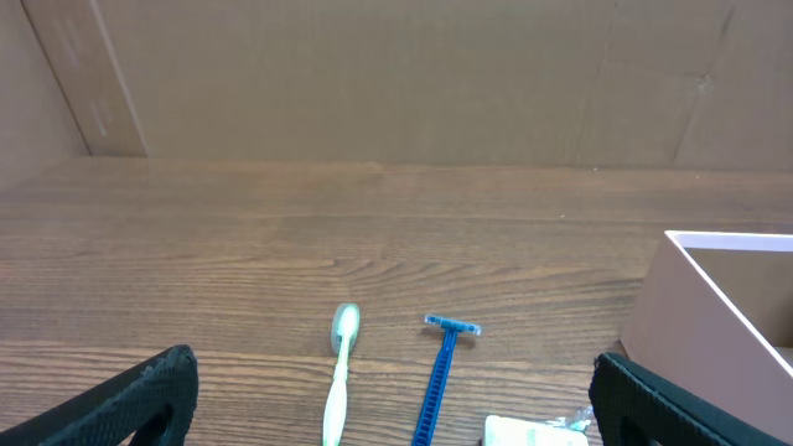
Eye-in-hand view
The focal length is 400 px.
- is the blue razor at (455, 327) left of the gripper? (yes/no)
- no
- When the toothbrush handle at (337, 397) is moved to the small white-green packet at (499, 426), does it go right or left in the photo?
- right
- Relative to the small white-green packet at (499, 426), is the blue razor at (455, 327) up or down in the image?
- up
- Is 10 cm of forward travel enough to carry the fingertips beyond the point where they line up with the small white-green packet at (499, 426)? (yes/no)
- yes
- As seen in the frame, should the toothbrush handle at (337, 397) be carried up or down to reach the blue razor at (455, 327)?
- up
